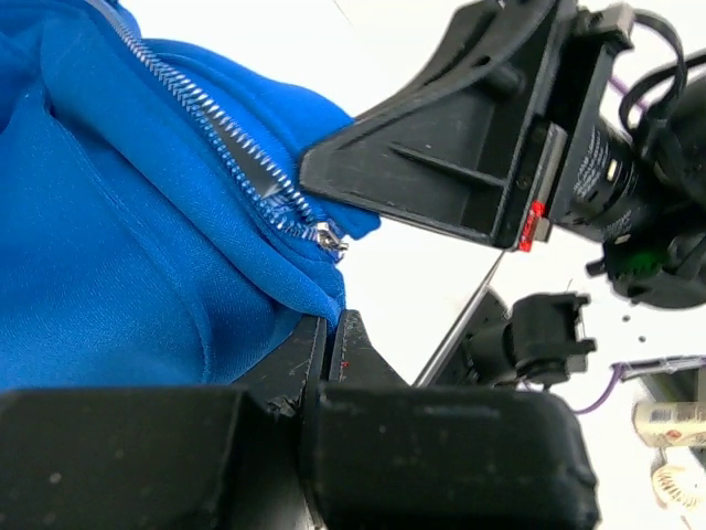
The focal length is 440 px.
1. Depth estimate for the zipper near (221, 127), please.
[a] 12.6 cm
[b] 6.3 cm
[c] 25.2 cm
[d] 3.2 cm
a
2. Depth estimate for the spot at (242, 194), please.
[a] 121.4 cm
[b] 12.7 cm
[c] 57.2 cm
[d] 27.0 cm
b
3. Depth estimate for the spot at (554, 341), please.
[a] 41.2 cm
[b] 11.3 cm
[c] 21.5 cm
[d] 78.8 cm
a
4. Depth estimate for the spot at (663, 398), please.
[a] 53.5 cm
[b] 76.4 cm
b
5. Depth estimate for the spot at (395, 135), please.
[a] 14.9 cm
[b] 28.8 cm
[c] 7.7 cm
a
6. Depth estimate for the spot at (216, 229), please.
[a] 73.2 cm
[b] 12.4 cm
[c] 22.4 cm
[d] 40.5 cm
b
